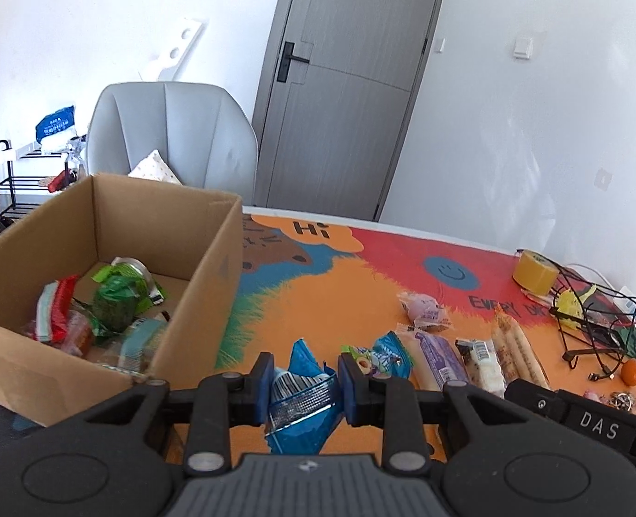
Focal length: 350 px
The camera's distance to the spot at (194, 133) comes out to 32.6 in.
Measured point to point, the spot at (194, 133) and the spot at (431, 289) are 28.4 in apart.
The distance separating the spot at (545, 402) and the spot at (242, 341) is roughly 9.0 in.
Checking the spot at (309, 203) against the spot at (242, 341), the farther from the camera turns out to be the spot at (309, 203).
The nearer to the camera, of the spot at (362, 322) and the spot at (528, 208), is the spot at (362, 322).
